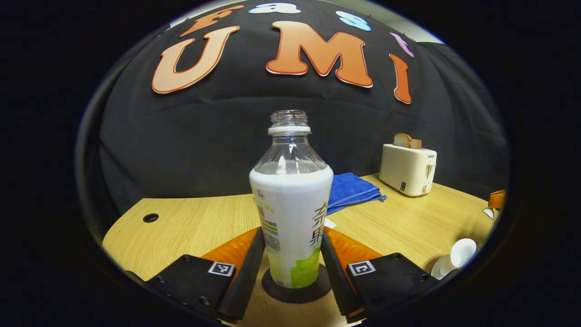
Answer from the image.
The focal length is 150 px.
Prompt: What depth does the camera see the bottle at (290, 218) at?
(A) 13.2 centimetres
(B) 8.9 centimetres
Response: B

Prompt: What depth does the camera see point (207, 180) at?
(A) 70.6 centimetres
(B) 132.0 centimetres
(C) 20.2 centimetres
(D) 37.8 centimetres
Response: D

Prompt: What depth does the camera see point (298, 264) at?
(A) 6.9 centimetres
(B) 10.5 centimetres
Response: B

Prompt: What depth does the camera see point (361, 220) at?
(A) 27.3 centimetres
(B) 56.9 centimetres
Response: A

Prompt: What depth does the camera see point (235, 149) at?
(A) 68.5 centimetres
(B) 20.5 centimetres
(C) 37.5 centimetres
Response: C

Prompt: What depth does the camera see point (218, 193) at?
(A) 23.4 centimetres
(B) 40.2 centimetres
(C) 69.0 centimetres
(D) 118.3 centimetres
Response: B

